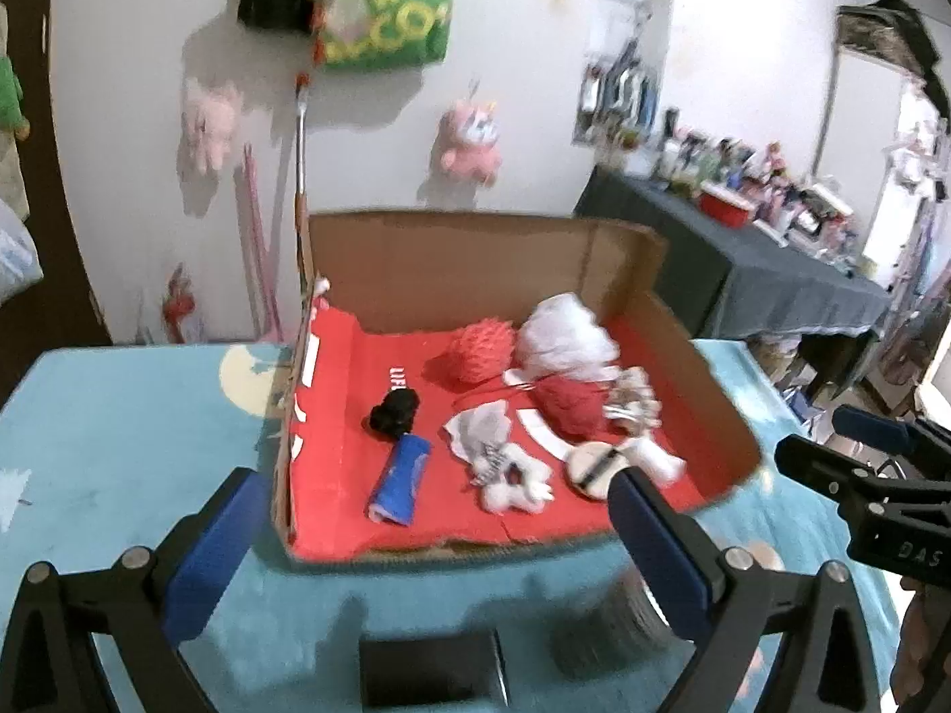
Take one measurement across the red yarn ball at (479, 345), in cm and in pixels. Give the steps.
True size ≈ 5.2 cm
Opposite edges: (472, 324), (491, 377)
Size in the image = √((491 - 472)² + (377 - 324)²) = 56 px
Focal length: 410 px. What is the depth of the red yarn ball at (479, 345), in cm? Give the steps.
Depth = focal length · true size / size in the image = 410 · 5.2 / 56 = 38.1 cm
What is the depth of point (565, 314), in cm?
37.8
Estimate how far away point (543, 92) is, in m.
1.025
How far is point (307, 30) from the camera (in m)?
0.763
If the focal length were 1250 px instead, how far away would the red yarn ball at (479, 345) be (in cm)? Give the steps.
Depth = focal length · true size / size in the image = 1250 · 5.2 / 56 = 116.1 cm
